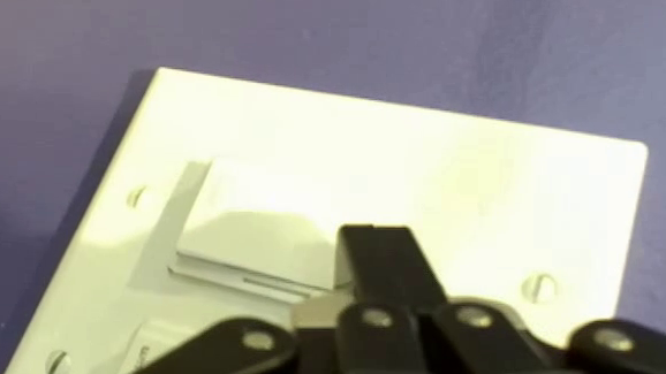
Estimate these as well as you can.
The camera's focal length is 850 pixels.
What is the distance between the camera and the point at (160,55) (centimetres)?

23.7 cm

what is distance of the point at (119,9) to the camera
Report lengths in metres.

0.248 m

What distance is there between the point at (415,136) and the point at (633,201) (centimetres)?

4.9 cm

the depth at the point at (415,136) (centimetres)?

20.6 cm

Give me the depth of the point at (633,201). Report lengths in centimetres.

18.9 cm

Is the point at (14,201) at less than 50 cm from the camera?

yes

